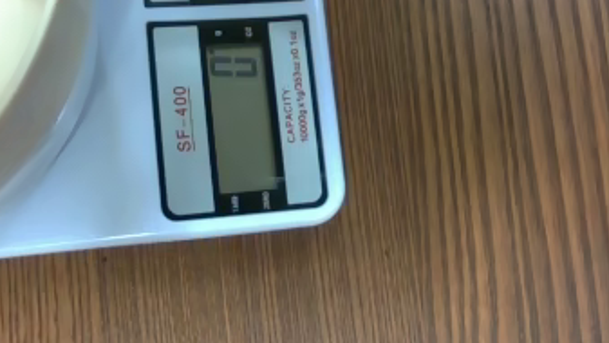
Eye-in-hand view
the spot at pixel <548, 71> distance from viewpoint = 229mm
sensor-to-spot at pixel <299, 159> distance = 203mm
the spot at pixel <259, 311> distance from viewpoint = 212mm
3D dist the spot at pixel <548, 71> to the spot at pixel <299, 159> = 105mm
the spot at pixel <210, 257> depth from viewpoint = 214mm
the spot at pixel <501, 291> camera distance = 218mm
the spot at pixel <380, 6> distance from viewpoint = 228mm
lens-to-spot at pixel <167, 17> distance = 202mm
